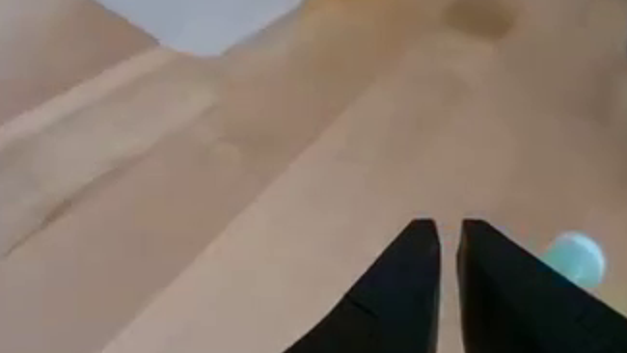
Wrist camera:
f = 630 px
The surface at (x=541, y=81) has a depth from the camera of 436 mm.
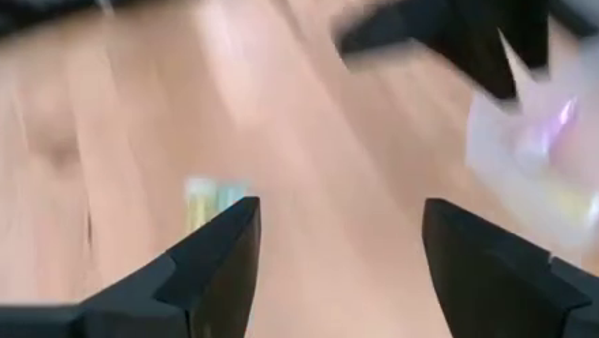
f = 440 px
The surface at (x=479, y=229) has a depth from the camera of 89 mm.
